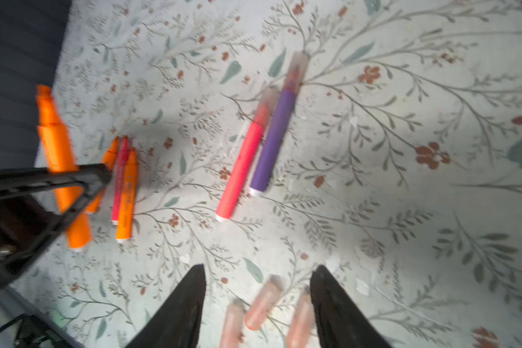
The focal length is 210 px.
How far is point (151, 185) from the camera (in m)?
0.280
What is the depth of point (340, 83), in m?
0.184
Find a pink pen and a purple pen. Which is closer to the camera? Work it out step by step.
Pink pen: pixel (125, 151), depth: about 30.7 cm
Purple pen: pixel (299, 62), depth: about 19.5 cm
Compare the depths: 19.5 < 30.7
Answer: purple pen
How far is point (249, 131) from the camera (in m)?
0.205
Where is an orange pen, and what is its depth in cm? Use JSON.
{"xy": [53, 133], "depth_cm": 14.7}
